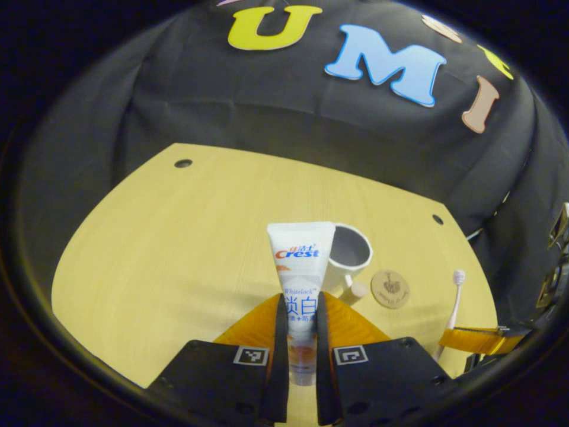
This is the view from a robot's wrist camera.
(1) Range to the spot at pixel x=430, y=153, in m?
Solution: Depth: 0.537 metres.
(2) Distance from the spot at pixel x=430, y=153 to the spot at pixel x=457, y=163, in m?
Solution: The distance is about 0.135 metres.
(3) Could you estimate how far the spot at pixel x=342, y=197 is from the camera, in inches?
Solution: Estimated at 21.6 inches.
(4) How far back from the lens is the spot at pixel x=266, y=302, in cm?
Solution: The spot at pixel x=266, y=302 sits about 12.9 centimetres away.
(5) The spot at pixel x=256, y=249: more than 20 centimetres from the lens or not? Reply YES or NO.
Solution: YES.
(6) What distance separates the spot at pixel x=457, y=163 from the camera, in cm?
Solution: Close to 48.7 centimetres.
